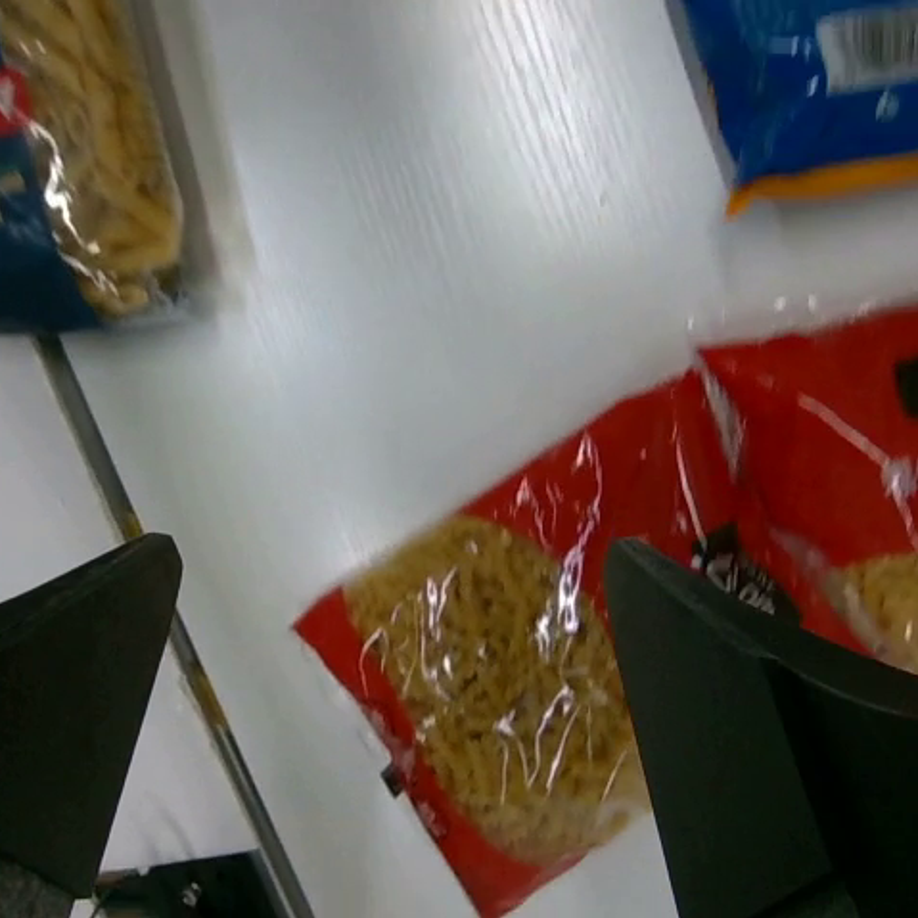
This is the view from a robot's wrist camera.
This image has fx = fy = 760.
Quick one: is the red bag at [874, 416] leftward of the tool tip?
Options: Yes | No
Answer: No
Relative to where the hand is now, is the blue yellow-edged bag at [846, 96] left or right?
Options: left | right
Answer: right
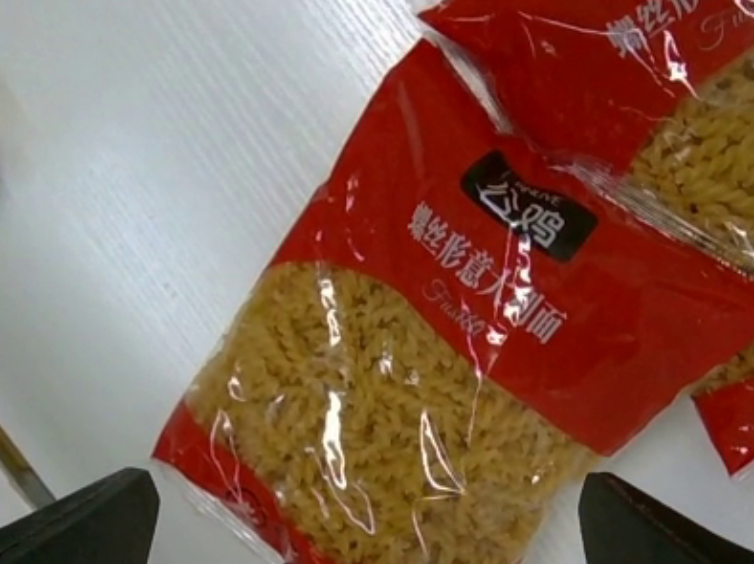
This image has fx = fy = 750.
Quick one: is the red bag at [464, 327] leftward of the tool tip?
Options: No | Yes
Answer: No
